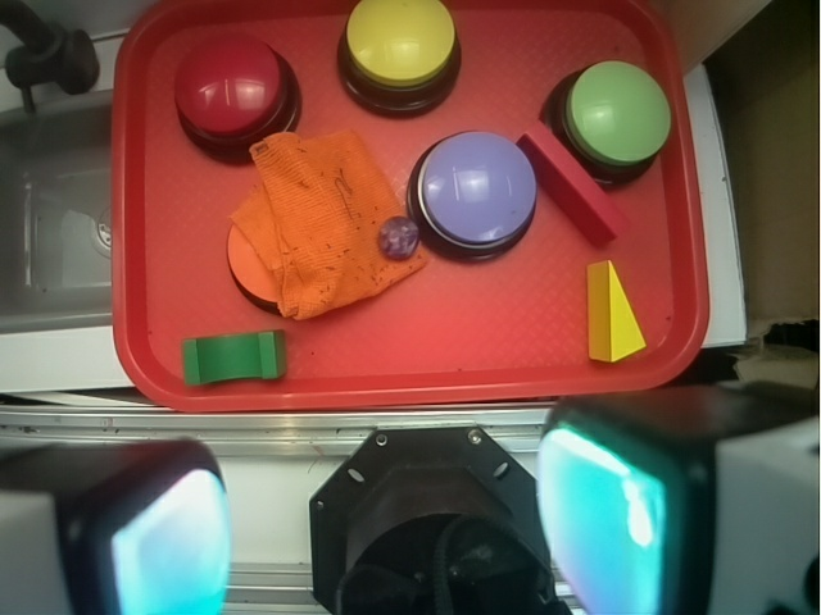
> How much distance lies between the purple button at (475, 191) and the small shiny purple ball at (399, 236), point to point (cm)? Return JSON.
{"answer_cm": 5.4}
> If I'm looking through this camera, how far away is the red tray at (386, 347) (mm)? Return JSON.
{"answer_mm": 286}
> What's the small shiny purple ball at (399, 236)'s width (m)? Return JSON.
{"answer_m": 0.025}
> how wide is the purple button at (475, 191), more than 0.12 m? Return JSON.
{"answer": false}
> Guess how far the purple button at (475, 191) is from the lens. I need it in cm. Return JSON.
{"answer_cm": 25.7}
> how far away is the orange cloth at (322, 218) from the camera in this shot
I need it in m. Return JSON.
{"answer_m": 0.242}
